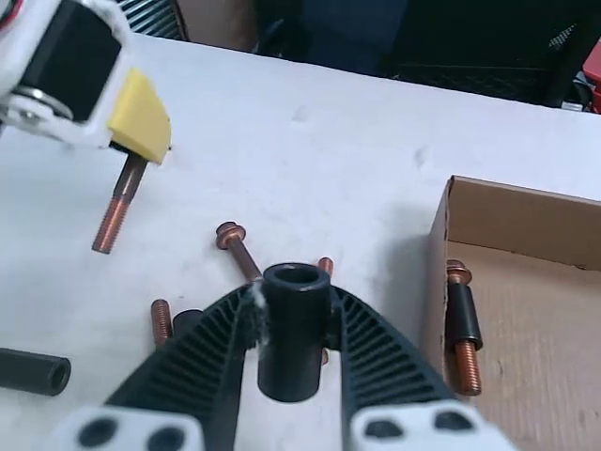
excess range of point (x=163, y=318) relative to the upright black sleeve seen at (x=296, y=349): 109 millimetres
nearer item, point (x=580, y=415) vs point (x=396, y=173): point (x=580, y=415)
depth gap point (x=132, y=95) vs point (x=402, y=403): 74 millimetres
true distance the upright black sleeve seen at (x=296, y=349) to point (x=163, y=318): 133 millimetres
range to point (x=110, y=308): 241 millimetres
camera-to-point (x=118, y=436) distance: 71 millimetres
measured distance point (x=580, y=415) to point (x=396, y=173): 194 millimetres
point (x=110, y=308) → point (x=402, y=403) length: 206 millimetres
